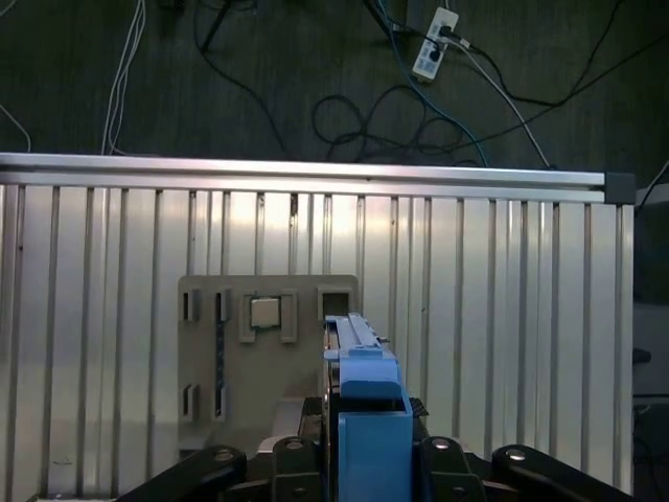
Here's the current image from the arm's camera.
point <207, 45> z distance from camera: 1.3m.
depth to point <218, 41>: 1.3m.
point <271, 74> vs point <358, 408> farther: Point <271, 74>.
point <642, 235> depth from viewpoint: 1.3m.
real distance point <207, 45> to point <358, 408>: 1.5m.
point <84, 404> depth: 0.5m.
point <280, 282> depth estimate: 0.5m.
